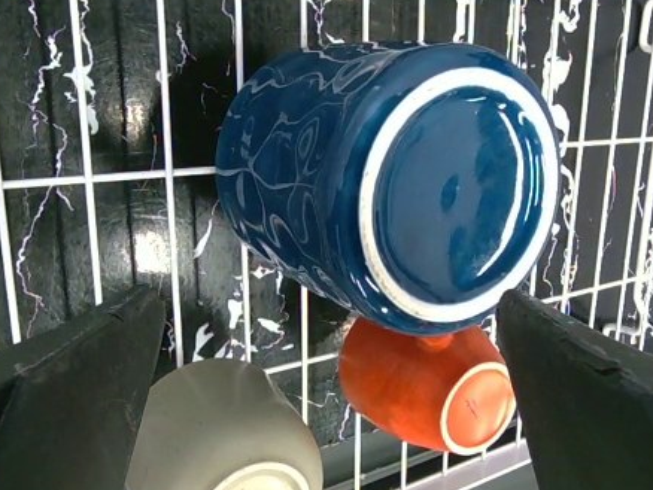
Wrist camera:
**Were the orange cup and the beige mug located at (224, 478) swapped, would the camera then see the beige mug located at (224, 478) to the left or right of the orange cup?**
right

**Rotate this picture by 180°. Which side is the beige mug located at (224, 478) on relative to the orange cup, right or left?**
right

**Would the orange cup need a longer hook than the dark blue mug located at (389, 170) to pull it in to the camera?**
yes

